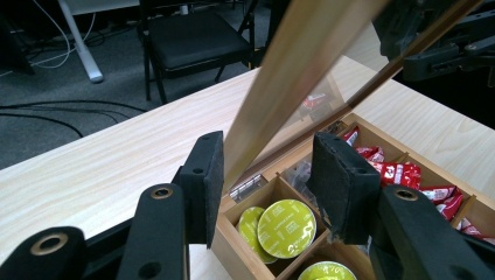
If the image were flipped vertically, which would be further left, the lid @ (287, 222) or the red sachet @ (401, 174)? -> the lid
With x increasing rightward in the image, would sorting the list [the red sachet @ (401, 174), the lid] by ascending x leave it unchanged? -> no
